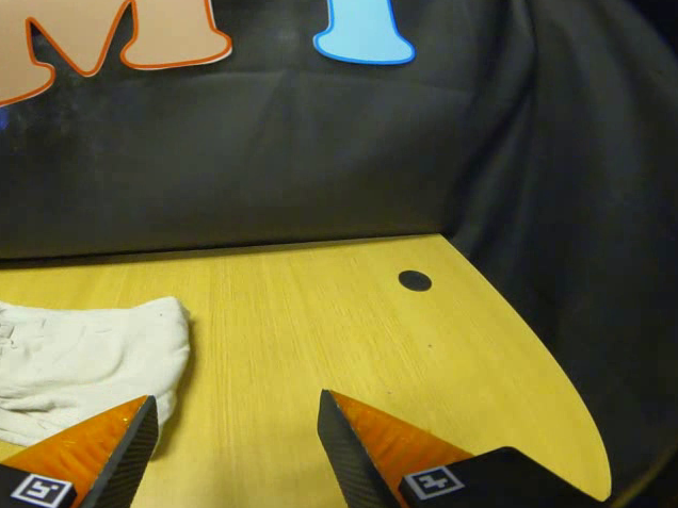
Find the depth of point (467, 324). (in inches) 18.6
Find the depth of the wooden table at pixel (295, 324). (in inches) 17.3
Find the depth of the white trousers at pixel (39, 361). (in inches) 10.0
